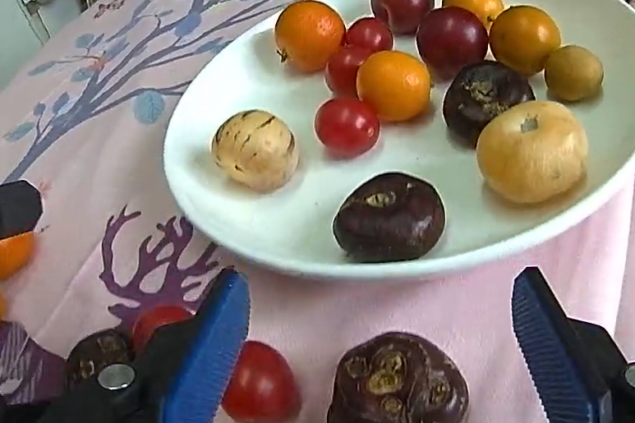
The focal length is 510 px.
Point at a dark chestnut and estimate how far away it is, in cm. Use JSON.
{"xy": [482, 90], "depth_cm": 22.9}
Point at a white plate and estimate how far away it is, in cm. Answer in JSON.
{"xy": [286, 232], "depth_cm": 21.3}
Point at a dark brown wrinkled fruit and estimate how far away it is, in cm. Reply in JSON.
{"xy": [400, 394], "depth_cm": 13.7}
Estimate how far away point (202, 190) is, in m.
0.222
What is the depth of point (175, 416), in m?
0.069
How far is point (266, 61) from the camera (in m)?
0.316
